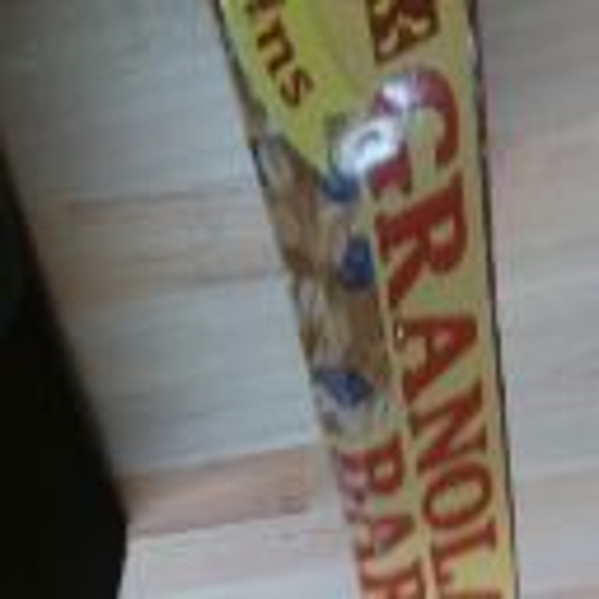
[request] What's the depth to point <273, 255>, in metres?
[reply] 0.249 m.
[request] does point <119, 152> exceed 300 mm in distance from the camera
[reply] No.
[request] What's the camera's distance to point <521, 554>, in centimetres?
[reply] 33.7 cm.
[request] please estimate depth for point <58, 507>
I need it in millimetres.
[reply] 250 mm.
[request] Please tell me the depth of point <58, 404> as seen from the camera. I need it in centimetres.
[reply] 26.0 cm.
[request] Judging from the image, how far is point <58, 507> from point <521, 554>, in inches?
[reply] 9.9 in.
